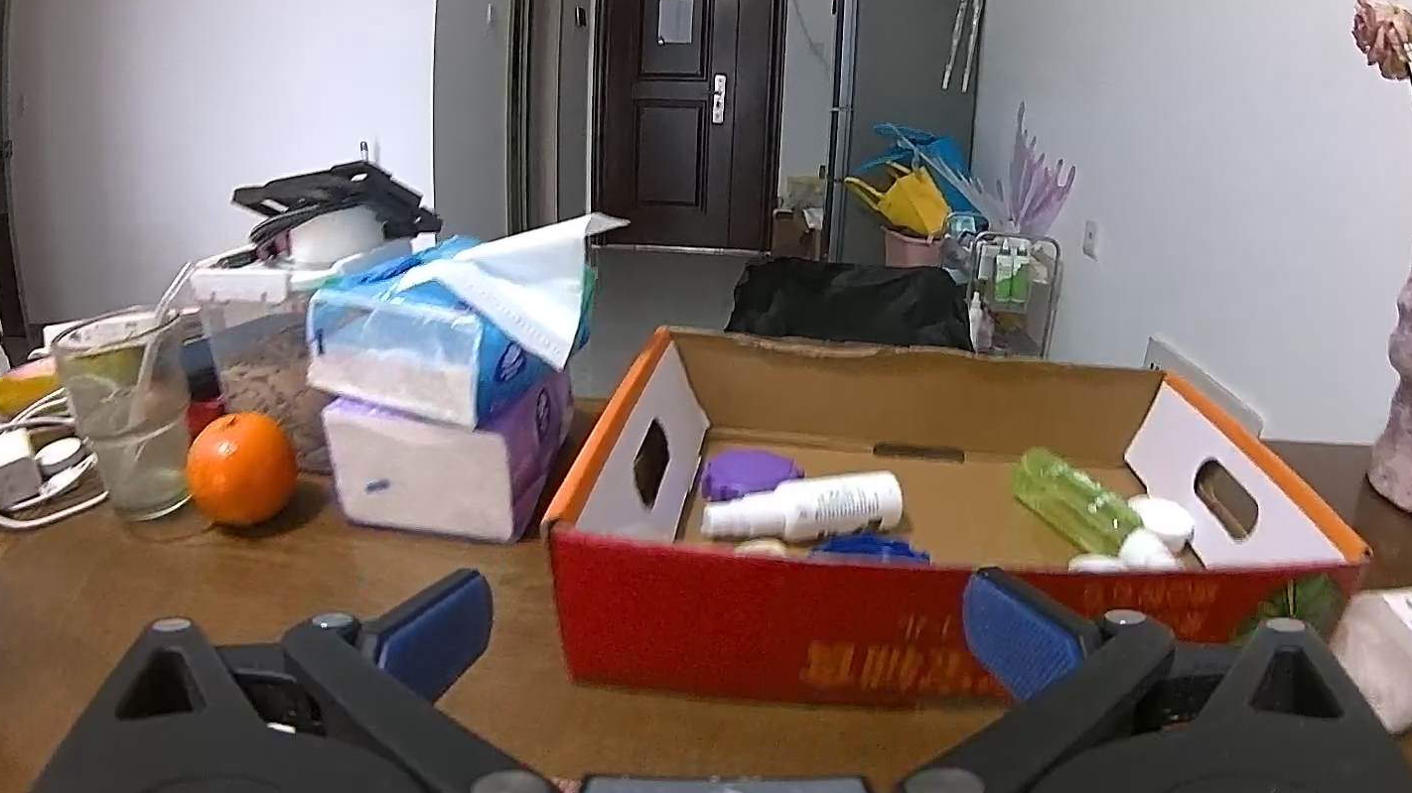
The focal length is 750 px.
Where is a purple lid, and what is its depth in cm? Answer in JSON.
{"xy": [742, 472], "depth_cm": 38.4}
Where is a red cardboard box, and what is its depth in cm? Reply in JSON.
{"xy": [659, 606], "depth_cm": 23.9}
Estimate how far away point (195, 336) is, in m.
0.37
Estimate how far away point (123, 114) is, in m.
2.26
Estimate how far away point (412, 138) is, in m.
2.34
